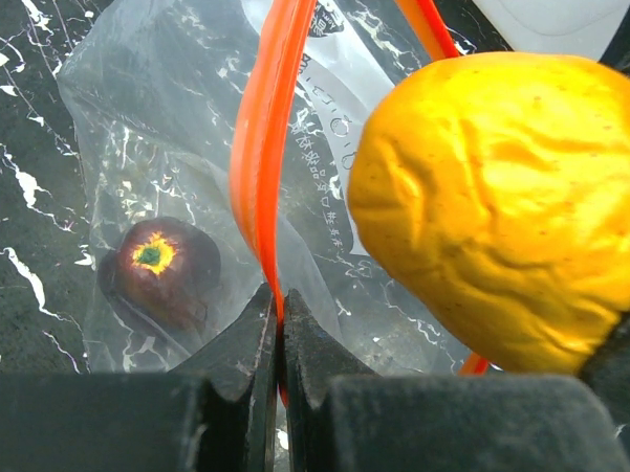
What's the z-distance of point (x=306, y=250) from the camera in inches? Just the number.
14
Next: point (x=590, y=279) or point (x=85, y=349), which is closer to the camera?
point (x=590, y=279)
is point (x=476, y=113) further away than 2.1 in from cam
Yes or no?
yes
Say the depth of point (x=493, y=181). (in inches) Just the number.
3
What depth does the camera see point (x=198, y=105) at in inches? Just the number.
14
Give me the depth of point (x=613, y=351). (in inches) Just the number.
3
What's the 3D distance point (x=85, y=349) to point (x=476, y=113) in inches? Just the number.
11
